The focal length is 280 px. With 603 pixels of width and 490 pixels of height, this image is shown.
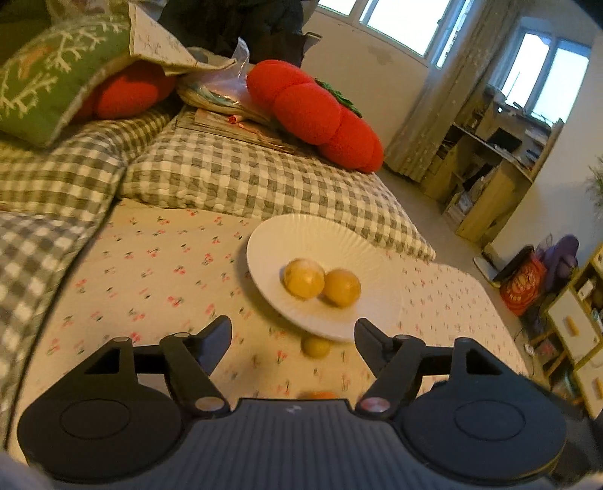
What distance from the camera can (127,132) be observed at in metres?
0.398

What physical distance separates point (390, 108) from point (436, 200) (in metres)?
0.918

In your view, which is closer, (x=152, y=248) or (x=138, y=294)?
(x=138, y=294)

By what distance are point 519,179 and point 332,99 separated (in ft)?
6.288

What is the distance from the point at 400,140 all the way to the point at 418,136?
0.183 metres

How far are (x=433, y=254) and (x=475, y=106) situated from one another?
2446 millimetres

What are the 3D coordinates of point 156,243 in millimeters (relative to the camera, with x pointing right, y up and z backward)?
(-172, 19, -329)

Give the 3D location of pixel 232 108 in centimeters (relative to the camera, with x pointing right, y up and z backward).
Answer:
(-12.9, 32.3, -53.8)

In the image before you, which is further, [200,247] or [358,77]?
[358,77]

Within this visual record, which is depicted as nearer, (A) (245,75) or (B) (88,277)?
(B) (88,277)

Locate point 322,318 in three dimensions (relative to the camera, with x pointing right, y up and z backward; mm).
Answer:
(34, -68, -312)

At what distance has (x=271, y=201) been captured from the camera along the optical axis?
0.429 meters

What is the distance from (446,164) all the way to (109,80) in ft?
8.081

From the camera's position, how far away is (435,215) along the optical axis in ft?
6.453

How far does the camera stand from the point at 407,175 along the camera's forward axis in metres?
2.264

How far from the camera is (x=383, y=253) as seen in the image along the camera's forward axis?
49.5 cm

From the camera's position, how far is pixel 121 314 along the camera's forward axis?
9.69 inches

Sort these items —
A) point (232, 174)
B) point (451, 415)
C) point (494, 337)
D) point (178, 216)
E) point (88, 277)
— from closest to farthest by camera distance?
point (451, 415), point (88, 277), point (178, 216), point (232, 174), point (494, 337)

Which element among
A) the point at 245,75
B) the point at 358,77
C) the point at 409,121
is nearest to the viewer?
the point at 245,75

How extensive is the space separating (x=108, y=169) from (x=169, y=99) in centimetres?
39.4

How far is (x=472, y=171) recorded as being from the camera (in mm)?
2011

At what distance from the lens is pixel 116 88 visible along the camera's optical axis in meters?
0.363

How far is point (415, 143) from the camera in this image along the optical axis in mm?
2075
